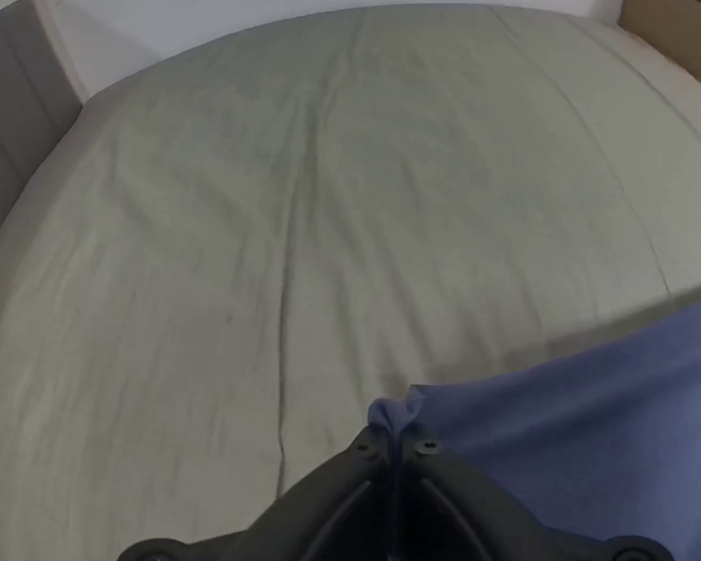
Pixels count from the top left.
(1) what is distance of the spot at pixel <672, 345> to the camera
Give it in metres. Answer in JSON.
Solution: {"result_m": 0.134}
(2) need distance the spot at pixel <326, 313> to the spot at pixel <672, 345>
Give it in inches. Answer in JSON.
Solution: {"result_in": 8.2}
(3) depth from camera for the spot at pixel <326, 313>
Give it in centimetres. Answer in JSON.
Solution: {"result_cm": 19.4}
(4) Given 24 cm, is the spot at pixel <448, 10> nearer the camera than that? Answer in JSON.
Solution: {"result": false}
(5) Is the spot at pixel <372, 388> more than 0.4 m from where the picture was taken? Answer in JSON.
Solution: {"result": false}
